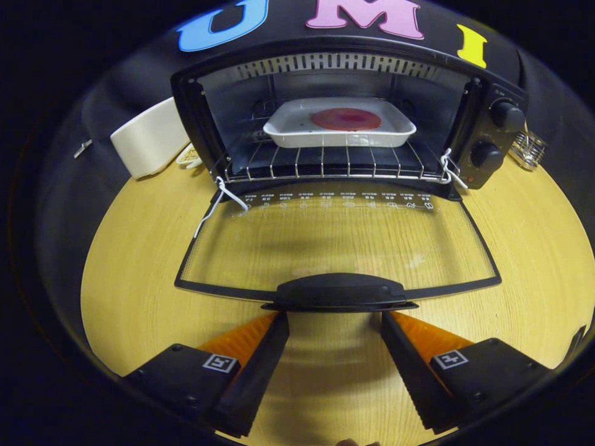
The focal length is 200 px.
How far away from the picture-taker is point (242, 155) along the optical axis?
0.752 feet

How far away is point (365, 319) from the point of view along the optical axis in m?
0.144

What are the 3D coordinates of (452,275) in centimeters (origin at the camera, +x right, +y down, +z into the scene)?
(14.9, 5.9, 15.1)

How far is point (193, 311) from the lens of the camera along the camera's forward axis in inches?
6.72

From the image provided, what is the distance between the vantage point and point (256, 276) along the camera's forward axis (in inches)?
7.27

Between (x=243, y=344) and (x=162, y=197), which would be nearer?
(x=243, y=344)

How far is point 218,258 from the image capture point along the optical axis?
204 millimetres

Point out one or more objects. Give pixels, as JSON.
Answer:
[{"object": "door handle", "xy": [339, 293]}, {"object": "wooden table", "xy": [137, 297]}, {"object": "toaster oven", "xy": [343, 118]}, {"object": "wire rack", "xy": [330, 163]}]

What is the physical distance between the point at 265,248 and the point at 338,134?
14.0cm

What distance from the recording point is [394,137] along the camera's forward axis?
0.483 ft

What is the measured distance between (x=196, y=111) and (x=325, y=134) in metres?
0.122

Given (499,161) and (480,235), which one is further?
(480,235)

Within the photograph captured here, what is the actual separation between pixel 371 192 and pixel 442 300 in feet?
0.520

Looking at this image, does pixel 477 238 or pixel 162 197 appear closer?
pixel 477 238

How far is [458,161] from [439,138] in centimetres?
3.6

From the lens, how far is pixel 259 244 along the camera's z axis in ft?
0.678

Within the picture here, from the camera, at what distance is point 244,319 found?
16.0cm

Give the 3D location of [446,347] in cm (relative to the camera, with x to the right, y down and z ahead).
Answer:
(7.3, 7.5, 6.3)
